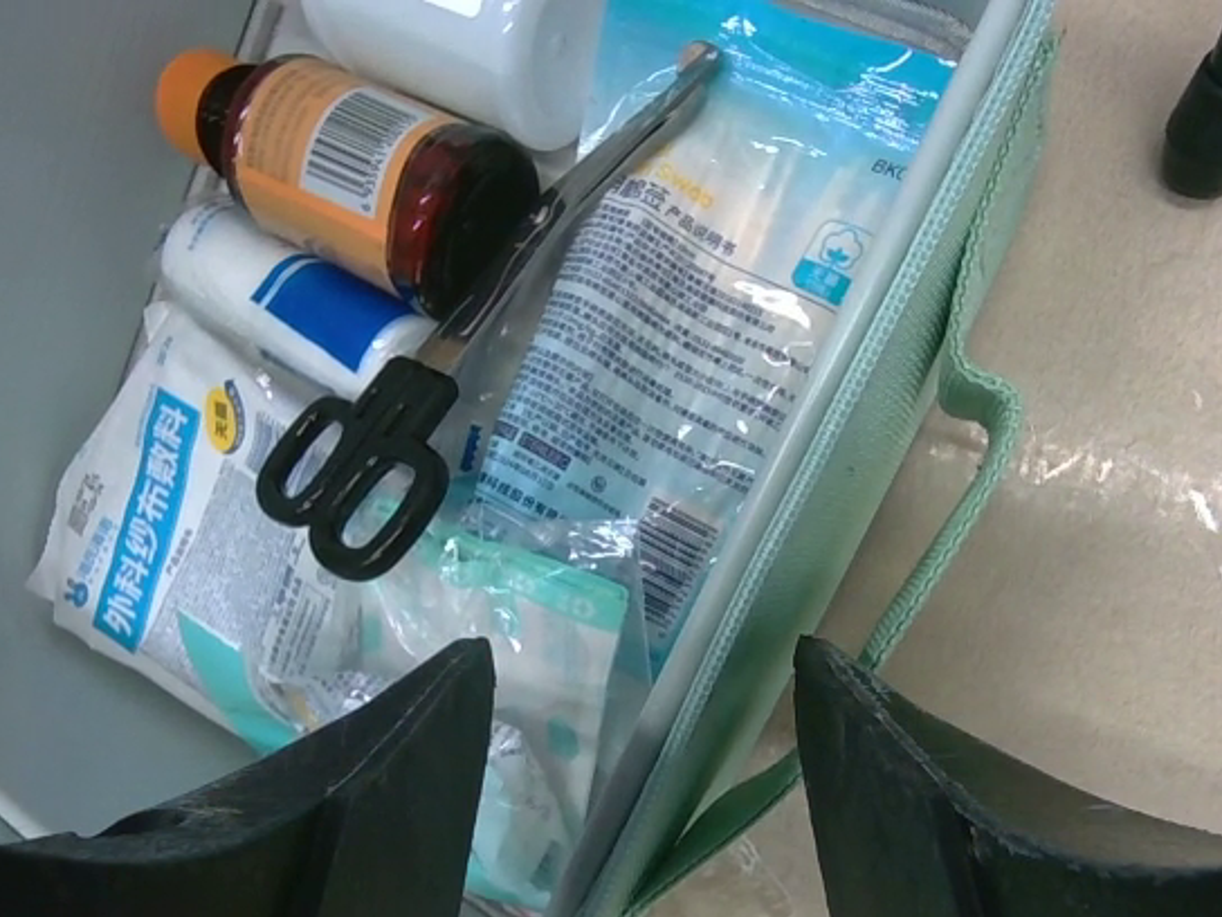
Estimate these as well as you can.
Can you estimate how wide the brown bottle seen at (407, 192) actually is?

The width across the brown bottle seen at (407, 192) works out to 3.9 centimeters.

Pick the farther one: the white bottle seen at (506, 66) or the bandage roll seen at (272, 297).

Of the white bottle seen at (506, 66) and the bandage roll seen at (272, 297), the camera is farther from the bandage roll.

